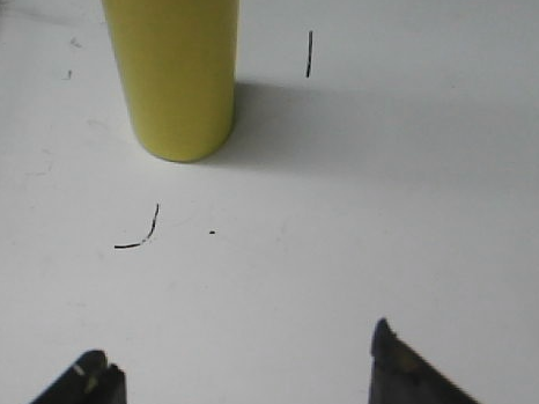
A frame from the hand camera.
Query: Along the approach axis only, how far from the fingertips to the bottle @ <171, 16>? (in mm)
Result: Roughly 158 mm.
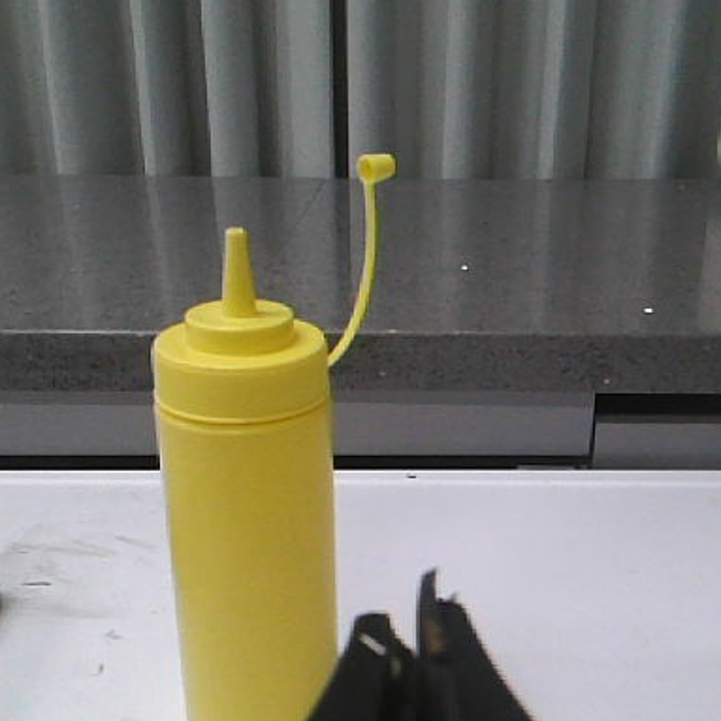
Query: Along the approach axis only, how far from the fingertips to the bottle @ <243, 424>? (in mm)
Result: Roughly 194 mm.
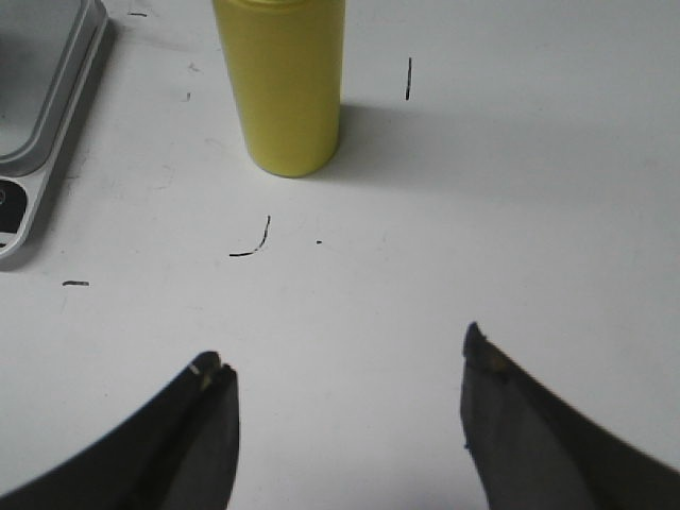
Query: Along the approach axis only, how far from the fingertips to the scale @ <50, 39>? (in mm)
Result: Roughly 264 mm.
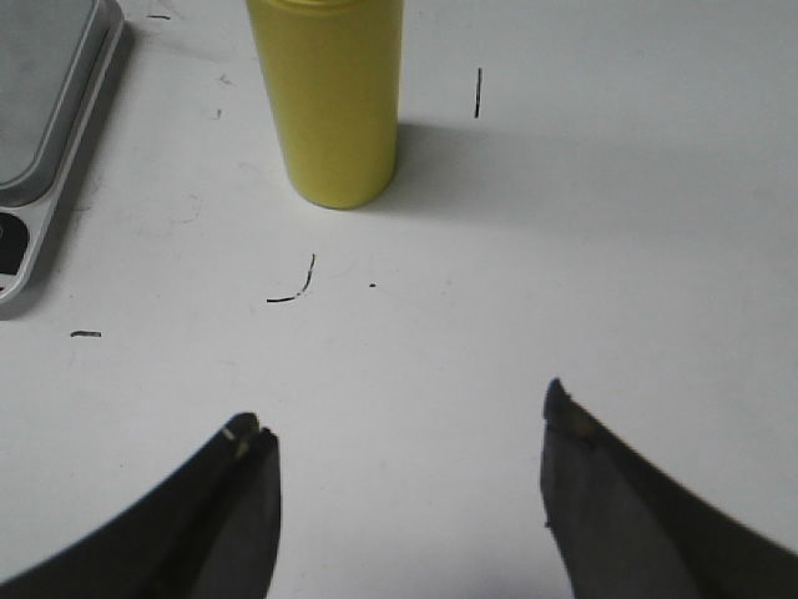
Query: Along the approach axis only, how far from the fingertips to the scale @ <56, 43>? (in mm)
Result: Roughly 265 mm.
